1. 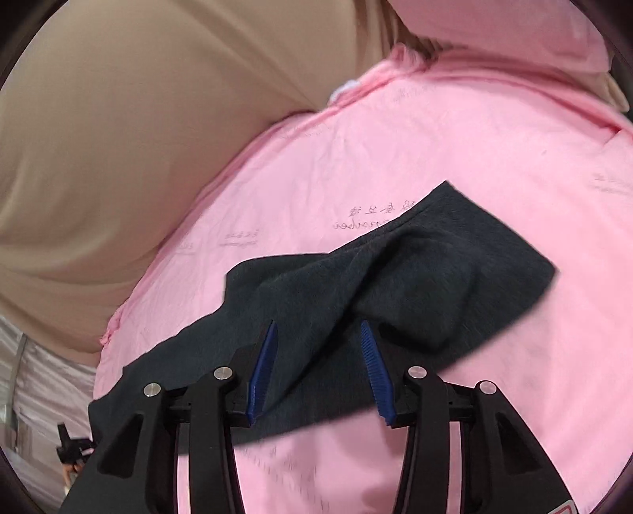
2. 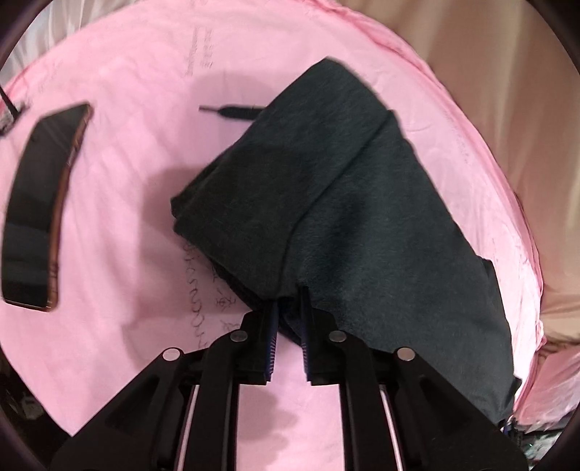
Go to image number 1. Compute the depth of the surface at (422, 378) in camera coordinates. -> 2.9 inches
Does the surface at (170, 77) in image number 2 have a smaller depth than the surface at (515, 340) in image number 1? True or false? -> false
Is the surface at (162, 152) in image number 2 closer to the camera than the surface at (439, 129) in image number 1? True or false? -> true
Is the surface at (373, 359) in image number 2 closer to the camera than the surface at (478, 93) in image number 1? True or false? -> true
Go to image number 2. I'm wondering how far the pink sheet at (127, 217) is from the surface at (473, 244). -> 14.9 inches
